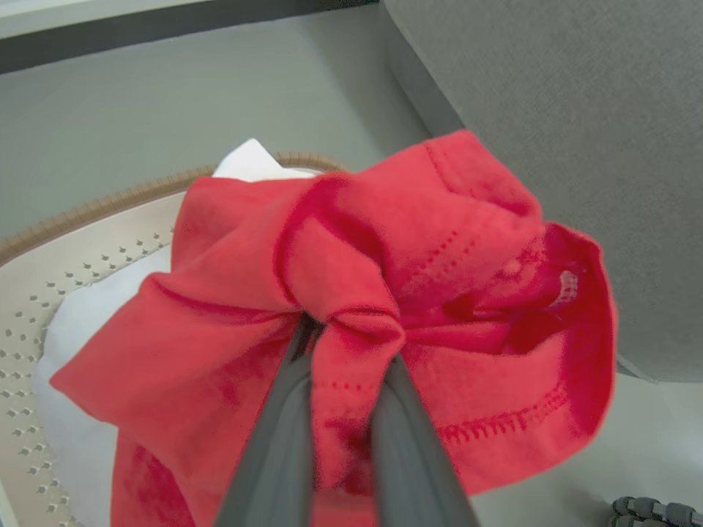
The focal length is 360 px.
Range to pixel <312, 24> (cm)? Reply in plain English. 52.2 centimetres from the camera.
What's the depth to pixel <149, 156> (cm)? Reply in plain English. 38.2 centimetres.
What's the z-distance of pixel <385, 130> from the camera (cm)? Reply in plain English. Roughly 50.0 centimetres.
